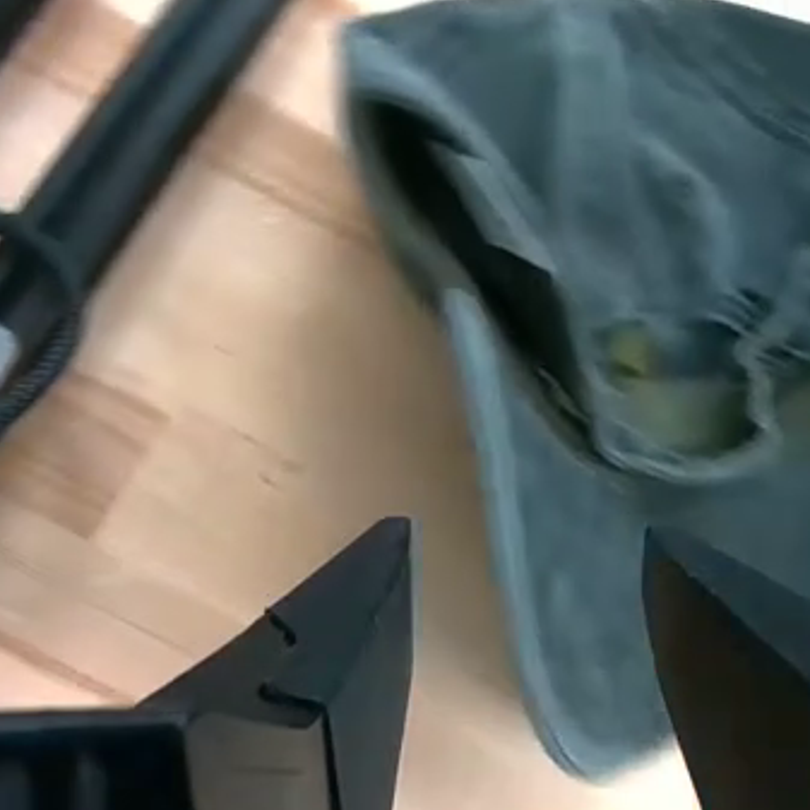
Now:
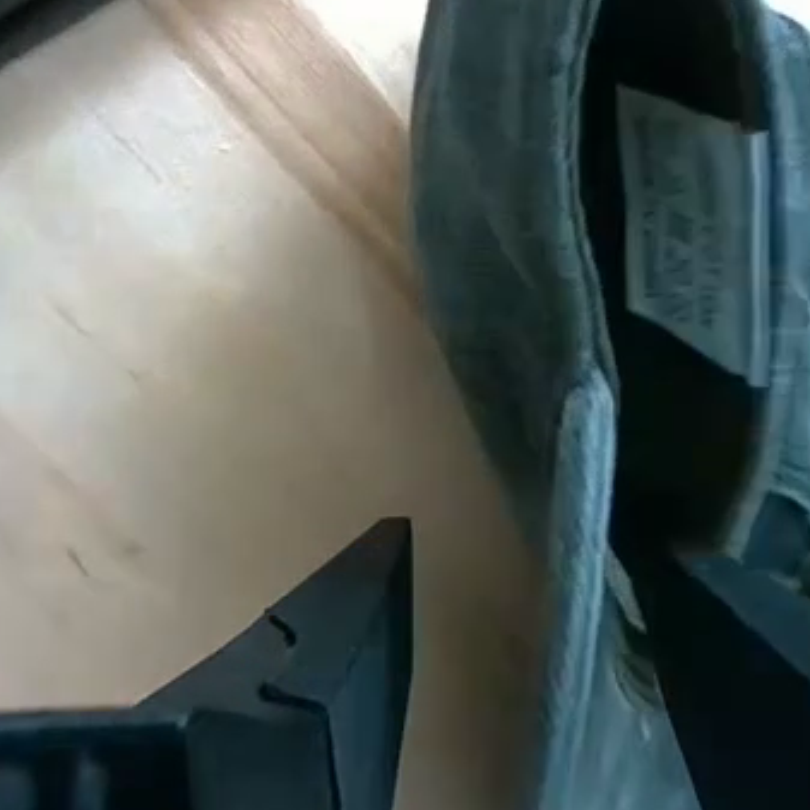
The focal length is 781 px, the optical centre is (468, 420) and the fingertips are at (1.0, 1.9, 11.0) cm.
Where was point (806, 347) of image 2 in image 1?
[695, 211]
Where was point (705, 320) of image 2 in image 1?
[512, 238]
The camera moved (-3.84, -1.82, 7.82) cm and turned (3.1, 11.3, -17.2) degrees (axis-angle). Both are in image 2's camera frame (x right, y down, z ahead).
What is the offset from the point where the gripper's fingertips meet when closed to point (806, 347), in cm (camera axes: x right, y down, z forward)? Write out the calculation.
In image 1: (695, 211)
Lens distortion: small
Without the rotation = (695, 211) rotated by (-3.1, -11.3, 17.2) degrees = (578, 313)
Disparity in x = 578 − 806 = -228 px
Pixels from centre = 578 − 468 = 110 px
Depth = (focal length × move right − pixels from centre × move ahead) / disparity = (781 × (-3.84) − 110 × 7.82) / (-228) = (-2999.04 − 860.2) / (-228) = -3859.24 / (-228) = 16.9 cm
Right of the camera = (x − centre x) × depth / focal length = (806 − 468) × 16.9 / 781 = 7.3 cm
Down from the camera = (y − centre y) × depth / focal length = (347 − 420) × 16.9 / 781 = -1.6 cm
Offset = (right, down, depth) − fingertips = (7.3, -1.6, 16.9) − (1.0, 1.9, 11.0) = (6.3, -3.5, 5.9) cm
Between the fingers? no
